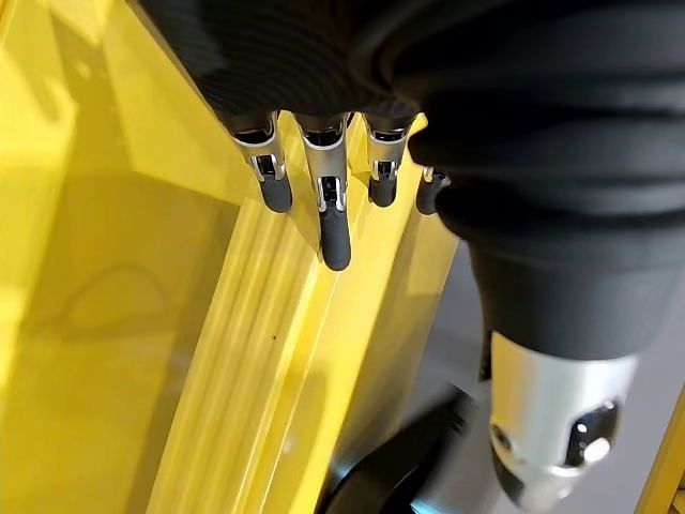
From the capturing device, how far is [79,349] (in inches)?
10.96

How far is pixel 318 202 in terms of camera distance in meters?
0.141

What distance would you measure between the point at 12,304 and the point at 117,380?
0.111 metres

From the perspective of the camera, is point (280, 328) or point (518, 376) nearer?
point (518, 376)

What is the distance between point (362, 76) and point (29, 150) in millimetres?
271

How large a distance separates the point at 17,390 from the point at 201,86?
0.978ft

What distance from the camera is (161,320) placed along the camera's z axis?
0.333 metres

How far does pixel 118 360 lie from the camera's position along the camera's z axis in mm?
307

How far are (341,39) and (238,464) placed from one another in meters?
0.175

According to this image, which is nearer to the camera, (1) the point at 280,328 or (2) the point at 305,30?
(2) the point at 305,30

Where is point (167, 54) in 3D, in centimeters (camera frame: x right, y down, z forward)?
(-15.4, -18.8, 28.3)

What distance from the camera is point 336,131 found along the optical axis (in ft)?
0.381

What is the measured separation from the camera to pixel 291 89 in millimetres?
80

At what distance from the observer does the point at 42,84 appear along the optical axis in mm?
220

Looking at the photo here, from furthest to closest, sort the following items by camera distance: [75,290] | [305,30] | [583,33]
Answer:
[75,290] → [305,30] → [583,33]

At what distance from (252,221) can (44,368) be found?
9.31 inches

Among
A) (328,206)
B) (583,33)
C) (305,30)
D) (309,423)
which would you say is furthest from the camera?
(309,423)

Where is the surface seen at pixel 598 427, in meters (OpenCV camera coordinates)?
(0.049, 0.030, 0.066)

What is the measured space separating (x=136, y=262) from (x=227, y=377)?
7.77 inches

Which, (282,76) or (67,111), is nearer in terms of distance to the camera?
(282,76)

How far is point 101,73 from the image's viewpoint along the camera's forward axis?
24.6 cm

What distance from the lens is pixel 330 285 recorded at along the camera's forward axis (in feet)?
0.546

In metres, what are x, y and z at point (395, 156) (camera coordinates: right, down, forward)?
(0.019, -0.050, 0.140)
